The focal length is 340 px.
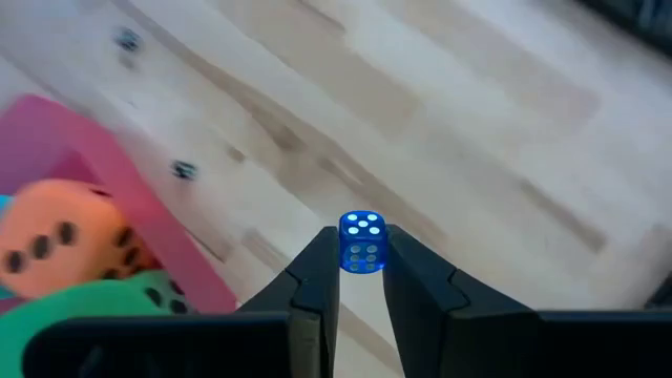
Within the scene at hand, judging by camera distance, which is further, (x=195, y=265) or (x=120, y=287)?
(x=195, y=265)

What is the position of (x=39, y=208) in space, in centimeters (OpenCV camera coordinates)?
(-20.9, 1.5, 24.1)

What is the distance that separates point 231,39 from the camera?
0.318 metres

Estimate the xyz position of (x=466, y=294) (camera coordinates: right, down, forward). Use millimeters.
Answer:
(25, 20, 64)

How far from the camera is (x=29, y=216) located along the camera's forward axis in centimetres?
24.1

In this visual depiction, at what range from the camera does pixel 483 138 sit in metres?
0.283

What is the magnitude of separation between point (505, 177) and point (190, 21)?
1.042 feet

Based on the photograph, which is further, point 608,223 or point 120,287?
point 608,223

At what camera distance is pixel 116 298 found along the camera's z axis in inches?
7.63

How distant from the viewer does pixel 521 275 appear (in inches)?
10.72

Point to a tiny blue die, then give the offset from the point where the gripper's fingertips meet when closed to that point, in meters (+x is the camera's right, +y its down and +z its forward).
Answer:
(362, 240), offset (-0.002, -0.003, -0.009)

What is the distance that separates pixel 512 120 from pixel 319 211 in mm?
177

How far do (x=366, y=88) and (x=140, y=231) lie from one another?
21.5 centimetres

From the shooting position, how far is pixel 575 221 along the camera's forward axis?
269 mm

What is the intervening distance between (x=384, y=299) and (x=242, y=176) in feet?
0.535

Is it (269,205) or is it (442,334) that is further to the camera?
(269,205)

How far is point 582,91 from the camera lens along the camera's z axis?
275 mm

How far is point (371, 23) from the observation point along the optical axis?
30.2 cm
